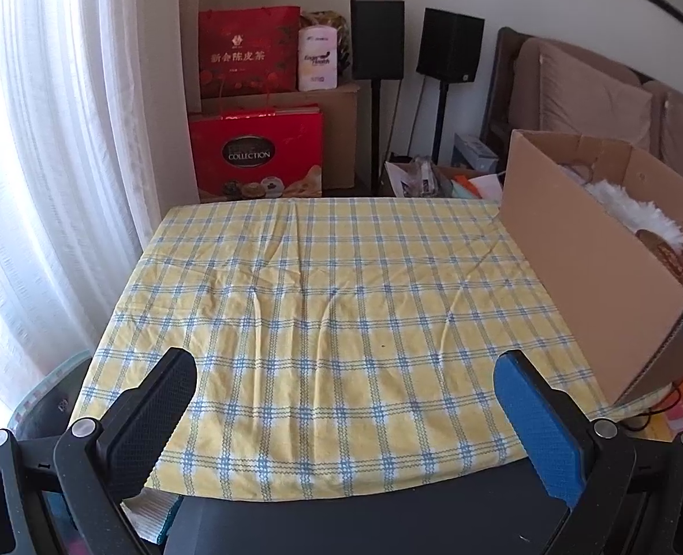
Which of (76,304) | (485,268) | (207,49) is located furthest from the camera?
(207,49)

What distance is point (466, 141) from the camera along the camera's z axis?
110.4 cm

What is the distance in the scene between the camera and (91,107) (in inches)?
13.49

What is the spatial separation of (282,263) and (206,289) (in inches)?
3.61

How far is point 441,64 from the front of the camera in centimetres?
87.8

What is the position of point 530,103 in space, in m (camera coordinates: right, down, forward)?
(0.610, -0.549, 0.929)

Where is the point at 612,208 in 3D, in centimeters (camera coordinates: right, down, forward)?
(41.3, -9.7, 42.0)

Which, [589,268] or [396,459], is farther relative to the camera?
[589,268]

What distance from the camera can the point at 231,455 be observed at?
233 mm

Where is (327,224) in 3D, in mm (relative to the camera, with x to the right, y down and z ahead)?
(-19, -70, 470)

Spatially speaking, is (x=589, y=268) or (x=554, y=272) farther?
(x=554, y=272)

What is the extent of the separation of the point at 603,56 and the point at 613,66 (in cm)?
5.4

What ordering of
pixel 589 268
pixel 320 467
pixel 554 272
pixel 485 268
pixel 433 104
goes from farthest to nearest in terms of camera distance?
pixel 433 104 > pixel 485 268 > pixel 554 272 > pixel 589 268 > pixel 320 467

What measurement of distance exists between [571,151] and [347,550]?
1.830ft

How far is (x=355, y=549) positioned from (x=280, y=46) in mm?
844

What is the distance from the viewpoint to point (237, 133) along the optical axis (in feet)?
2.247

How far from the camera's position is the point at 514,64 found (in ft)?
3.129

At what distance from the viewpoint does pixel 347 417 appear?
0.263 metres

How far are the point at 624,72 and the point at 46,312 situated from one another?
5.800 feet

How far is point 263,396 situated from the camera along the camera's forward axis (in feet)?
0.903

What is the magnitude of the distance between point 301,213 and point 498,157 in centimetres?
81.4

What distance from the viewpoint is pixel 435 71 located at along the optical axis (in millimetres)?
909

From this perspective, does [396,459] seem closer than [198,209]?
Yes
